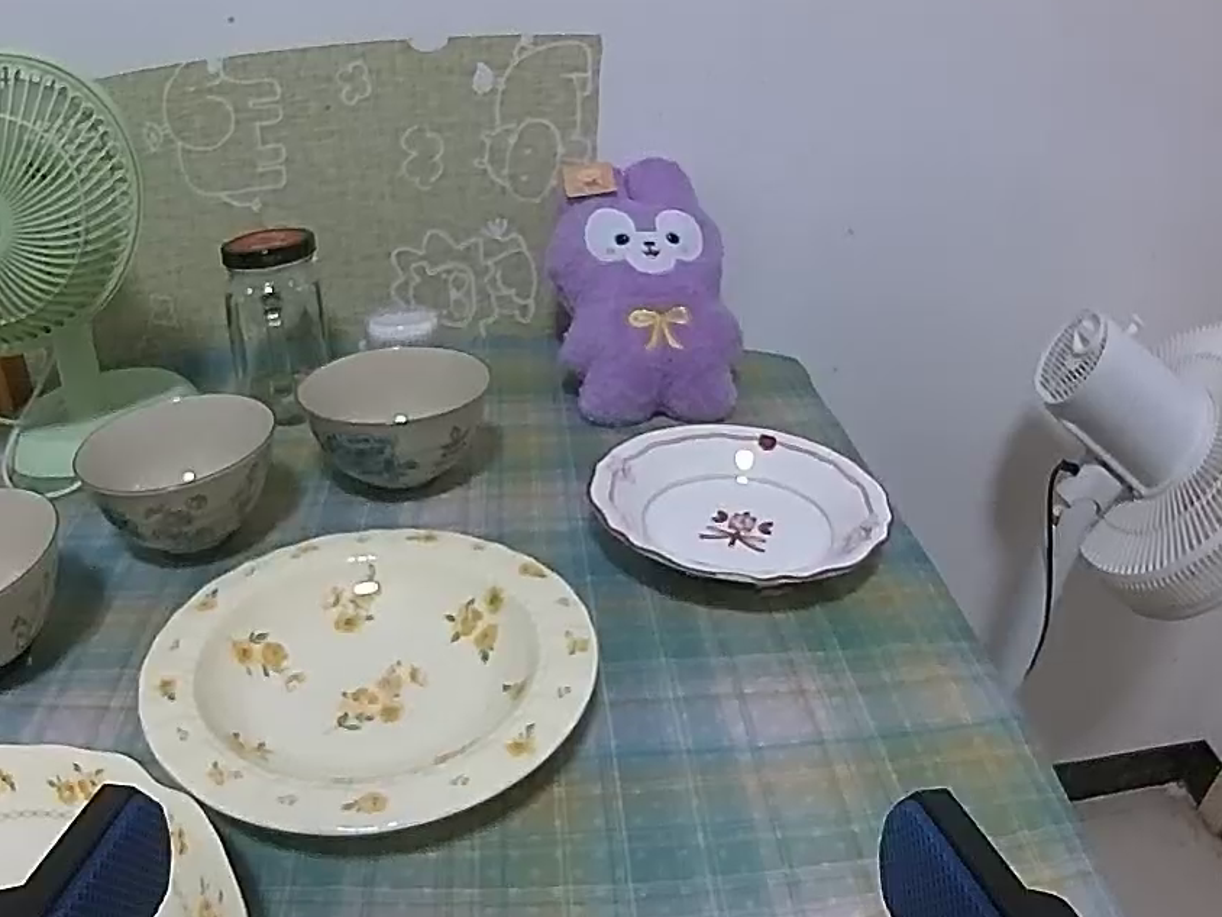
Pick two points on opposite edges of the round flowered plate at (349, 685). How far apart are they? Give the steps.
Actual span ≈ 20.1 cm
Opposite edges: (140, 715), (595, 650)
Span in pixels = √((595 − 140)² + (715 − 650)²) = 460 px
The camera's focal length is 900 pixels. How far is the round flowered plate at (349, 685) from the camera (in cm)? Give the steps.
Depth = focal length × actual span ÷ span in pixels = 900 × 20.1 ÷ 460 = 39.3 cm
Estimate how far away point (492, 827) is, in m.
0.349
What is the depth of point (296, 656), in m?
0.427
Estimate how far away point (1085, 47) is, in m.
0.611
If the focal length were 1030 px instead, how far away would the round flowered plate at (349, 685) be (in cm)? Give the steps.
Depth = focal length × actual span ÷ span in pixels = 1030 × 20.1 ÷ 460 = 45.0 cm
